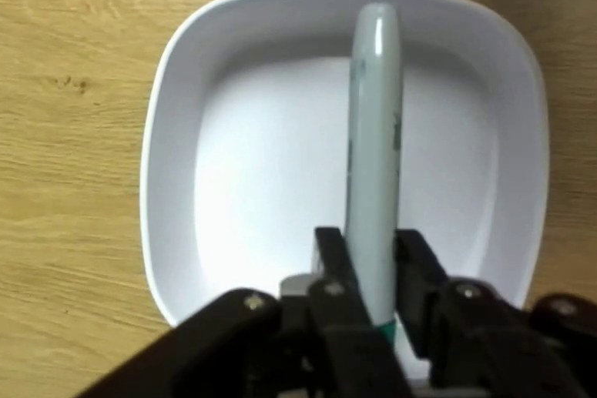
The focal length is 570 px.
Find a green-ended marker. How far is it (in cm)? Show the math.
Location: (375, 65)
Edges: (347, 171), (398, 173)
Size in the image = √((398 − 347)² + (173 − 171)²) = 51 px
Actual size ≈ 1.4 cm
Depth = focal length × actual size / size in the image = 570 × 1.4 / 51 = 15.6 cm
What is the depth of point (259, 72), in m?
0.32
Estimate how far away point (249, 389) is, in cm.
12.2
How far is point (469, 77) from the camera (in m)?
0.29
